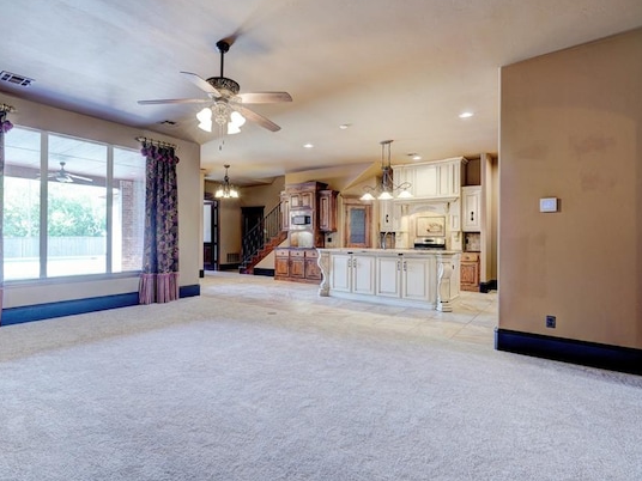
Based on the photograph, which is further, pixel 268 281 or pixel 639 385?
pixel 268 281

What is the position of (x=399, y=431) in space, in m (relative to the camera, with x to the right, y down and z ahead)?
(0.46, 1.14, 2.11)

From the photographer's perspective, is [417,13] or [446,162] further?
[446,162]

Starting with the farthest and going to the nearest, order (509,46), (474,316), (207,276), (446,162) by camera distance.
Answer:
(207,276)
(446,162)
(474,316)
(509,46)

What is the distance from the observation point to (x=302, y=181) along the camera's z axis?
1013 centimetres

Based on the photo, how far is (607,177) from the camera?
11.2 feet

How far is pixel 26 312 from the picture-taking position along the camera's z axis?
4.52 meters

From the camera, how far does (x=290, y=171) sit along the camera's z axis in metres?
10.2

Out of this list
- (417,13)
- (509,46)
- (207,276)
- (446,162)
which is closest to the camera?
(417,13)

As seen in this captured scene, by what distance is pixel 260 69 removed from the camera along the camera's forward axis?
3.85 m

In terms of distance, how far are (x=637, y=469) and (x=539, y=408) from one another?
652mm

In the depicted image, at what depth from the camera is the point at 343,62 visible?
3.75 meters

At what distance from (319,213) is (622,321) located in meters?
7.14

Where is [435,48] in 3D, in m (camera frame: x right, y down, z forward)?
(1.11, -1.89, 3.52)

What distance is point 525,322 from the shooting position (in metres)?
3.78

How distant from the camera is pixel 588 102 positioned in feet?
11.5

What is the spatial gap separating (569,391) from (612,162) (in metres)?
2.12

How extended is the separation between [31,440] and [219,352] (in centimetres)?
172

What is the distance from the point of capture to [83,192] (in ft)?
17.6

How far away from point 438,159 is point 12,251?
8416 millimetres

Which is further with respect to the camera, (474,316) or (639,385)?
(474,316)

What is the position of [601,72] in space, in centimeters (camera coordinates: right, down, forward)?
(262, -158, 346)

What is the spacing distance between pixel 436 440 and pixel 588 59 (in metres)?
3.76
